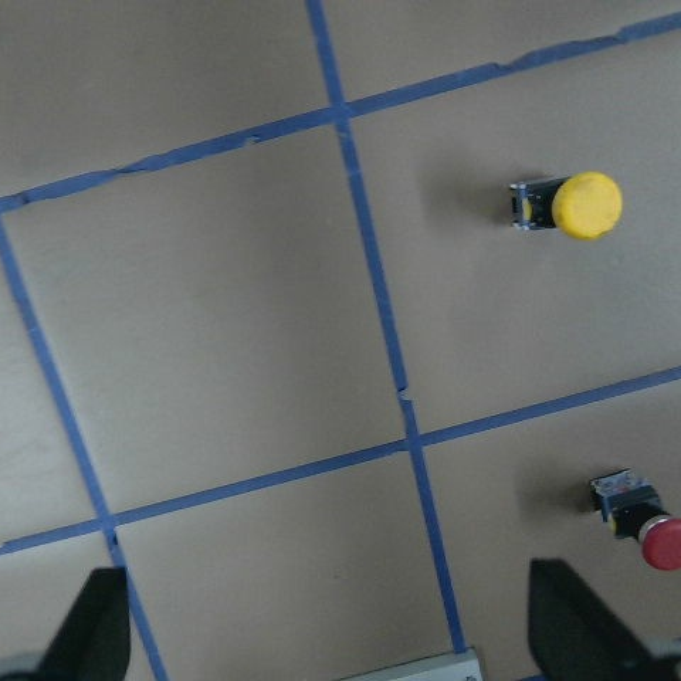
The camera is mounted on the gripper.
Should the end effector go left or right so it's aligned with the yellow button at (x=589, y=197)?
Right
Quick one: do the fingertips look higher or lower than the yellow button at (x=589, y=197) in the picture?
Lower
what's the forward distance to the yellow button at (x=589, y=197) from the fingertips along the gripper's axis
About 0.224 meters
